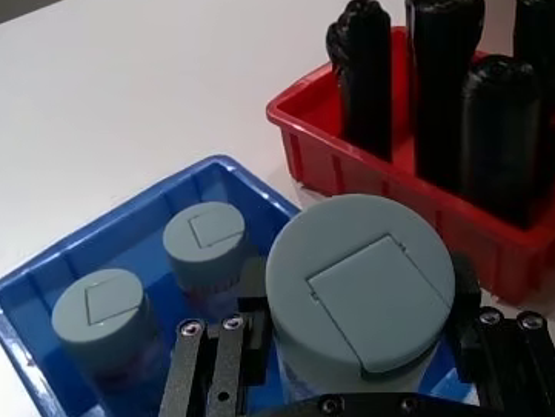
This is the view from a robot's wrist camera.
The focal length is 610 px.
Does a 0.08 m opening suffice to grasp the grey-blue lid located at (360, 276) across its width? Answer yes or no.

yes

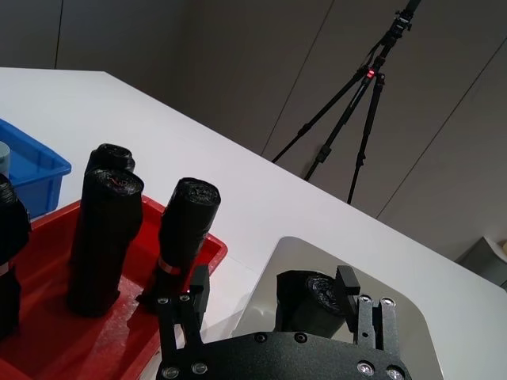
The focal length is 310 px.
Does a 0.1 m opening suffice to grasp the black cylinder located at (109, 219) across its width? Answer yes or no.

yes

